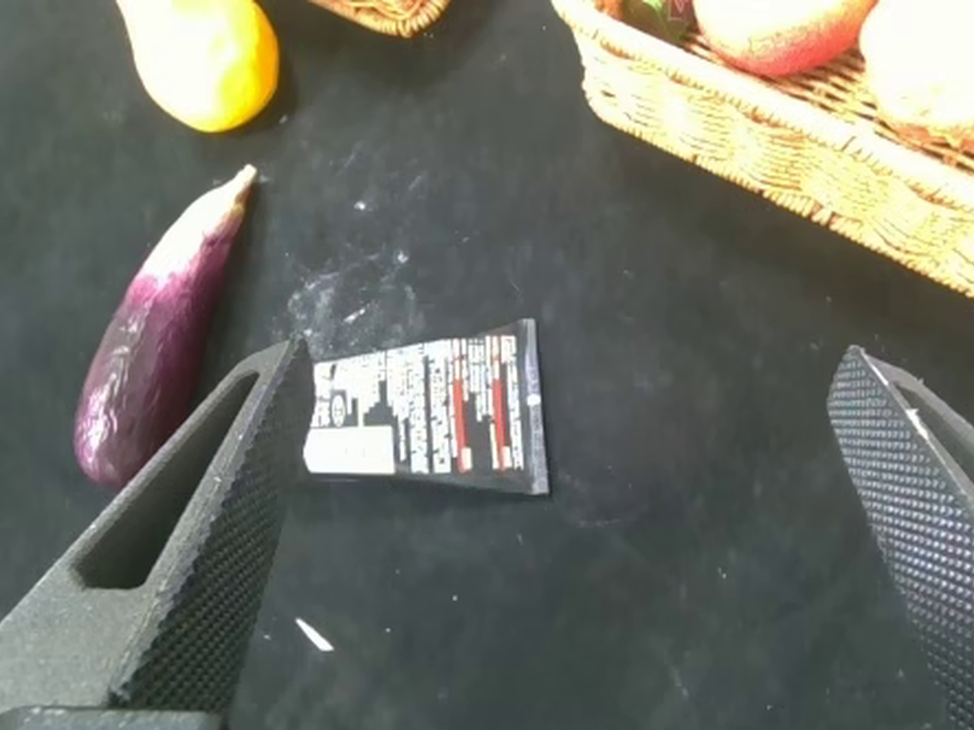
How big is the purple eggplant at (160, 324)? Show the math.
Physical span ≈ 15.2 cm
Endpoints: (108, 484), (204, 194)
Apparent span = √((204 - 108)² + (484 - 194)²) = 305 px
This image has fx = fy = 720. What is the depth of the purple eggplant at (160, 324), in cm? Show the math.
Distance from the camera = focal length × physical span / apparent span = 720 × 15.2 / 305 = 35.9 cm
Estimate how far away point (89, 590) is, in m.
0.079
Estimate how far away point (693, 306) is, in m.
0.298
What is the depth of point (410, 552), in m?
0.314
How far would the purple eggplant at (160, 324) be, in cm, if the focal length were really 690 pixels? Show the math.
Distance from the camera = focal length × physical span / apparent span = 690 × 15.2 / 305 = 34.4 cm
